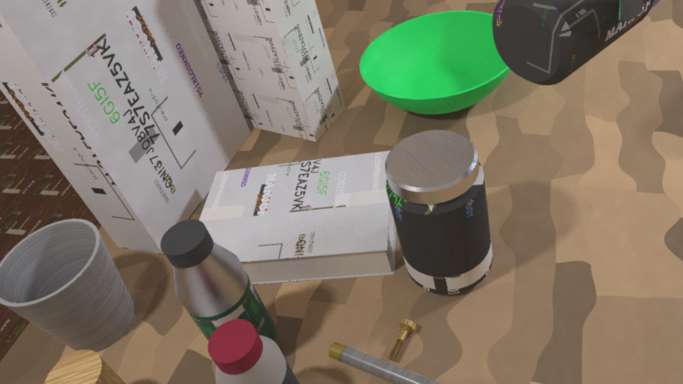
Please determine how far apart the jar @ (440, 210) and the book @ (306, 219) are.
15.1 centimetres.

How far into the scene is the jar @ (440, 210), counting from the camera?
38.8 centimetres.

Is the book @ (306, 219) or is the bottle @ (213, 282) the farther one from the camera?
The book.

